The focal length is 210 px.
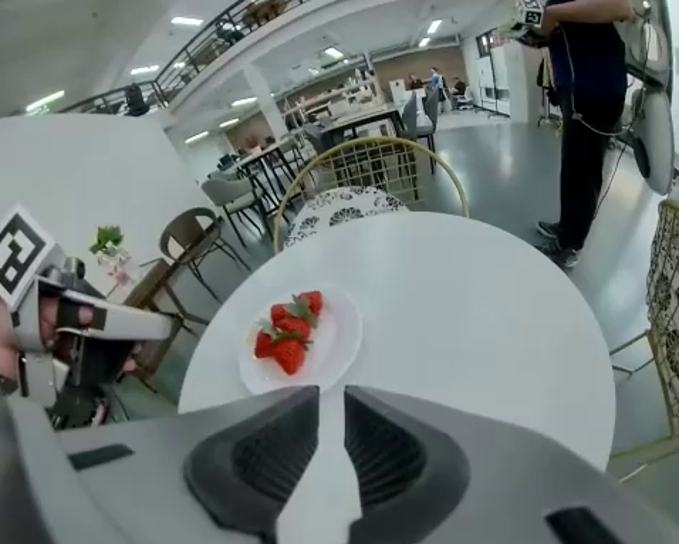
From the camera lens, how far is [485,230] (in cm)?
26.8

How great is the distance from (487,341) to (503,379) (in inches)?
1.49

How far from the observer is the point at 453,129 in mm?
3127

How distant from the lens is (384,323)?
0.222 metres

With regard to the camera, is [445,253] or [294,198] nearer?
[445,253]

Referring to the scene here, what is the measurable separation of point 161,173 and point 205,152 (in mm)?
2371

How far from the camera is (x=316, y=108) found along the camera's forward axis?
3.522 meters

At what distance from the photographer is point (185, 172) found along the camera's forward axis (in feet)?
8.916

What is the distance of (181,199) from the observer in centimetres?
258.9

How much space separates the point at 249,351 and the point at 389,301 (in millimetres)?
185

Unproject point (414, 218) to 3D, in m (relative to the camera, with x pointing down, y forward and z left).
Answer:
(-0.090, 0.342, -0.123)

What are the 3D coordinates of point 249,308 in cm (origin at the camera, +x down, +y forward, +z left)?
(5.6, 31.3, 14.0)

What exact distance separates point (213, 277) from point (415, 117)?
2254 mm

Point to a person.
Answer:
[584, 71]

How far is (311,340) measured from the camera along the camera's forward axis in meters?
0.231

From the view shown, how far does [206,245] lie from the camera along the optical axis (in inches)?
67.43

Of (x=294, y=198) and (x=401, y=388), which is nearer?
(x=401, y=388)

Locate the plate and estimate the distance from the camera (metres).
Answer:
(337,335), 0.226 metres
